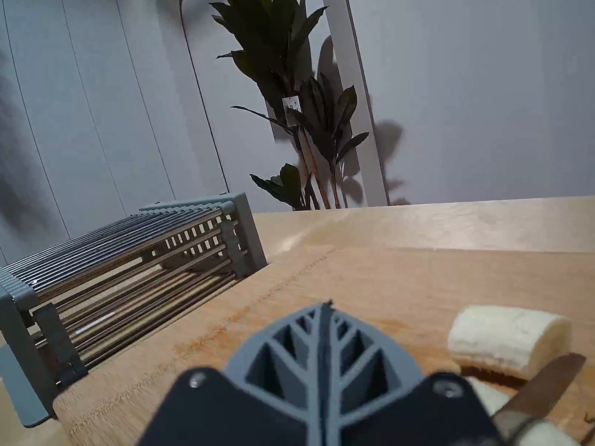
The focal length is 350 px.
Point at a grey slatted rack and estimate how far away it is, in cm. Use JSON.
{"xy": [71, 304], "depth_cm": 23.1}
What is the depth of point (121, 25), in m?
2.354
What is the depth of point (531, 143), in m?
1.320
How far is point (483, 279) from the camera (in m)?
0.221
